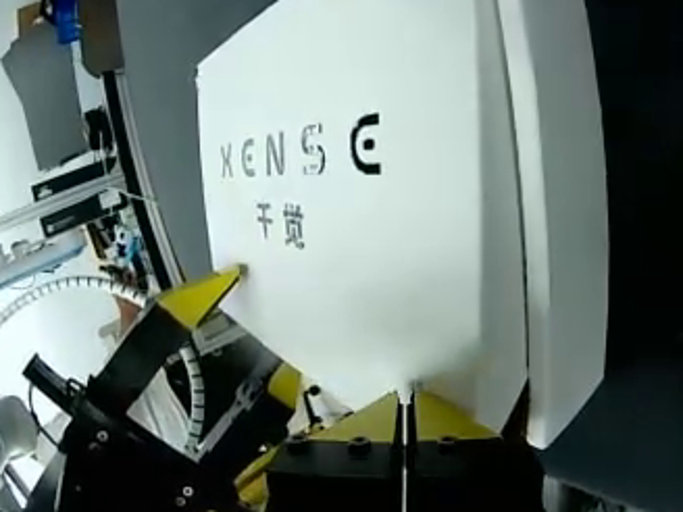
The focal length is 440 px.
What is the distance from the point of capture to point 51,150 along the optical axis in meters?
2.504

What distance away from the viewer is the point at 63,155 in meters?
2.536

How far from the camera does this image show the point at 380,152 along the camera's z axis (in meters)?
0.100

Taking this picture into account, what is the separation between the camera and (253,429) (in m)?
0.202

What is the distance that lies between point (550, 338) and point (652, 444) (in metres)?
0.076

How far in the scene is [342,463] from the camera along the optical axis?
2.89 inches

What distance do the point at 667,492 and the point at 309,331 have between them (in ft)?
0.482

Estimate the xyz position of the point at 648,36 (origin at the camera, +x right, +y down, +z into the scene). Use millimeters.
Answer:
(72, -54, 77)

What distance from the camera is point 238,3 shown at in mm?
238

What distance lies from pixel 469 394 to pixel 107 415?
15.0 cm

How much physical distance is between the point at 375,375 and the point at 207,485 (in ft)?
0.400

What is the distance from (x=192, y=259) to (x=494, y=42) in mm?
549

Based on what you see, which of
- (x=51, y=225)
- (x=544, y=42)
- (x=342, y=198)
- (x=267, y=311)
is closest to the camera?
(x=544, y=42)

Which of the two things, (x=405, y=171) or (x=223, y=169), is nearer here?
(x=405, y=171)

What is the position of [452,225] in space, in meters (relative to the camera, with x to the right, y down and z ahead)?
(0.023, -0.006, 0.088)

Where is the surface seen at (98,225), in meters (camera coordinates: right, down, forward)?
(-1.277, -0.144, 2.041)

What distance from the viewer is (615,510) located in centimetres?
76.8

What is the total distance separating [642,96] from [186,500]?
0.227 m

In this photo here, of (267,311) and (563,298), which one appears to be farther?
(267,311)

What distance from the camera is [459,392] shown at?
9.9 cm

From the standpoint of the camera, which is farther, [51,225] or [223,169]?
[51,225]

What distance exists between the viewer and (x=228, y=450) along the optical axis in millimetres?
196

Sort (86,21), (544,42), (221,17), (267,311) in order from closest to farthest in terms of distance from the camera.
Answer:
(544,42), (267,311), (221,17), (86,21)
